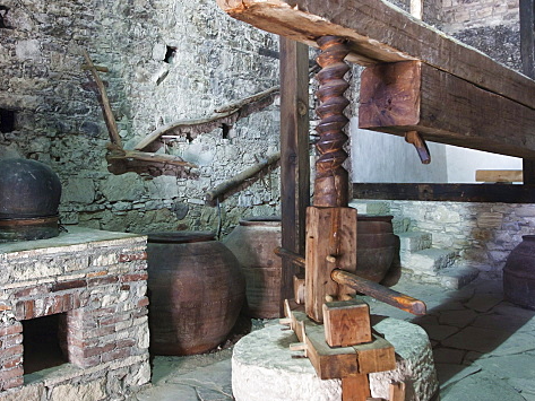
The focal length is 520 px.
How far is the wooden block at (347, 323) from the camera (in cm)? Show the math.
Opposite edges: (323, 324), (370, 324)
Real size ≈ 19.5 cm
Apparent size = 370 − 323 = 47 px
Depth = focal length × real size ÷ apparent size = 520 × 19.5 ÷ 47 = 215.7 cm
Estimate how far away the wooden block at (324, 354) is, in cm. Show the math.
Opposite edges: (304, 334), (357, 372)
Real size ≈ 25.1 cm
Apparent size = √((357 − 304)² + (372 − 334)²) = 65 px
Depth = focal length × real size ÷ apparent size = 520 × 25.1 ÷ 65 = 200.8 cm
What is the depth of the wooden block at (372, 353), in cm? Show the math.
Opposite edges: (355, 351), (395, 351)
Real size ≈ 15.6 cm
Apparent size = 395 − 355 = 40 px
Depth = focal length × real size ÷ apparent size = 520 × 15.6 ÷ 40 = 202.8 cm
